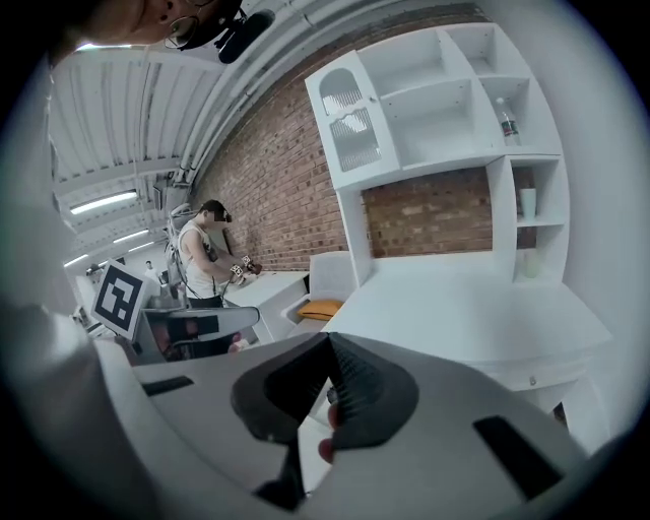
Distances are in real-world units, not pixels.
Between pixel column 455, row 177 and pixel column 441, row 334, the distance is 0.775 metres.
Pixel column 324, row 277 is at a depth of 1.201 metres.
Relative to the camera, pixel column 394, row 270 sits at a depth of 0.869 metres.
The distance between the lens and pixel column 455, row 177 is 0.613 metres.
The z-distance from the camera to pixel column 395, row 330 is 0.444 metres.
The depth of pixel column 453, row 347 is 0.307 metres.
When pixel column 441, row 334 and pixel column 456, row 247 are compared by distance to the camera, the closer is pixel column 441, row 334.
